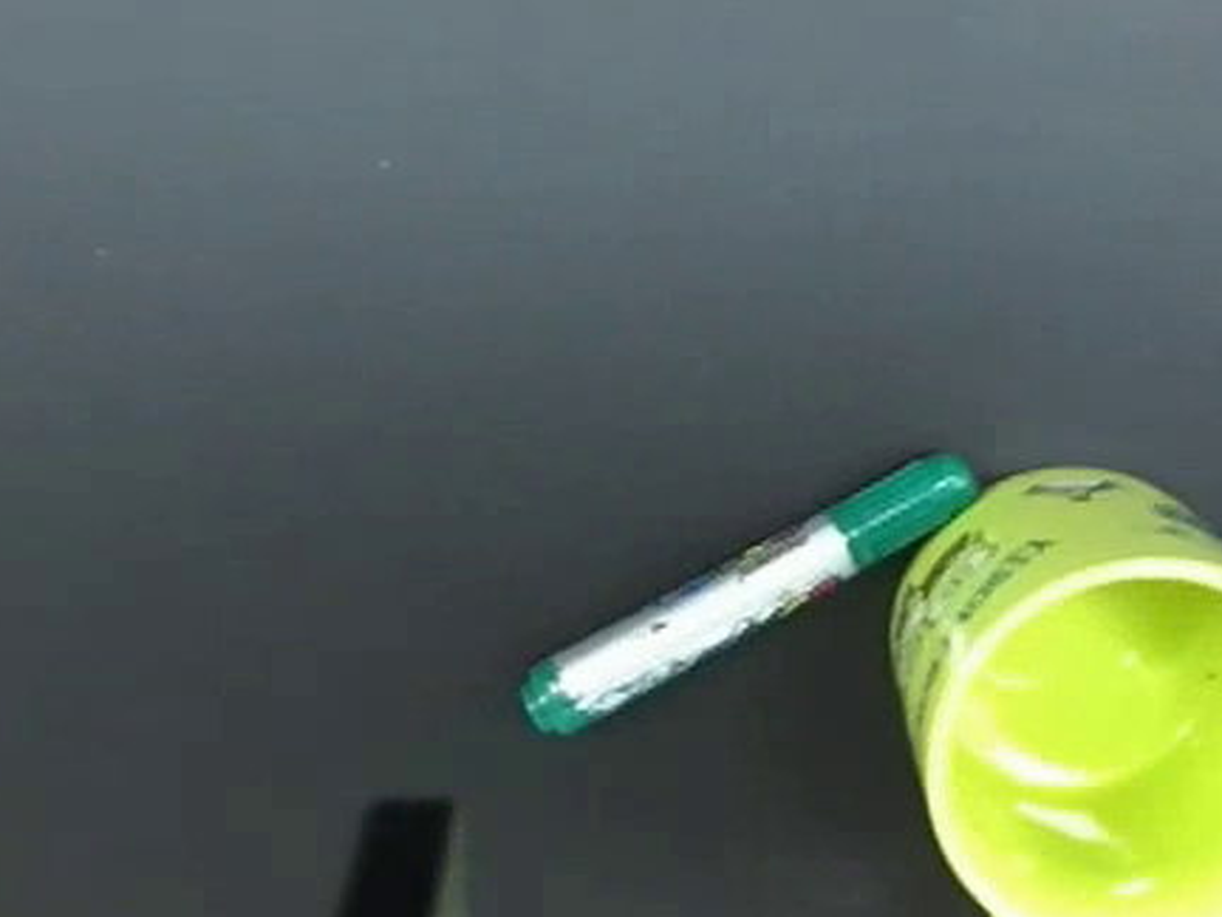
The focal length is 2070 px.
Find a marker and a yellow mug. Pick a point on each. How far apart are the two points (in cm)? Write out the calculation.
Marker: pixel (739, 595), depth ~ 49.1 cm
Yellow mug: pixel (1118, 675), depth ~ 50.1 cm
Offset in the image plane ~ 9.4 cm
Depth offset = 50.1 - 49.1 = 1.0 cm
Total distance = sqrt(offset in the image plane**2 + depth offset**2) = sqrt(9.4**2 + 1.0**2) = 9.5 cm
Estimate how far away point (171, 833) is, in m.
0.539
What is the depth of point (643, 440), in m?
0.500
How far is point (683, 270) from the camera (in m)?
0.488
